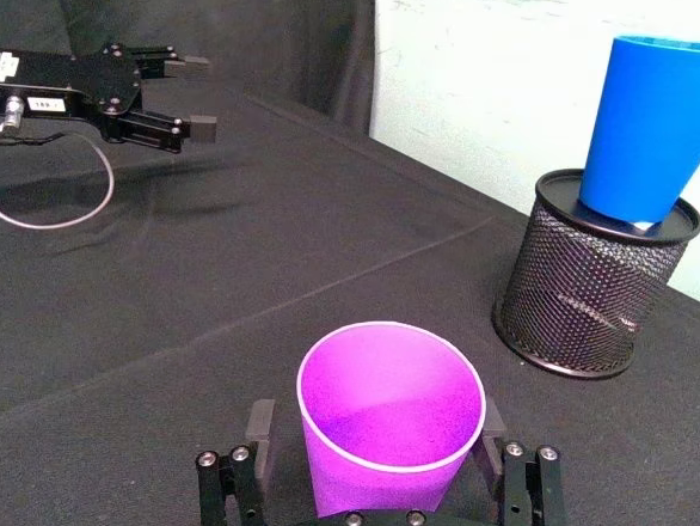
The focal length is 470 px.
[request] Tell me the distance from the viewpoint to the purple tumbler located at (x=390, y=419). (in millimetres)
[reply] 178 millimetres
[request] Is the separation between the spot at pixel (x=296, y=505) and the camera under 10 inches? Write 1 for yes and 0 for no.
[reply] 1
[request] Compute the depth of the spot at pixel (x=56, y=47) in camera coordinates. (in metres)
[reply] 0.655 metres
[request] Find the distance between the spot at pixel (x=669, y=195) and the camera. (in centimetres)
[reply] 23.4 centimetres
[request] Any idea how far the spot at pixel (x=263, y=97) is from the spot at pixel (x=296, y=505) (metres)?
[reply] 0.648 metres
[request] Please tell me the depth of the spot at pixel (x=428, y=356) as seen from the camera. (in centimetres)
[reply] 16.5 centimetres
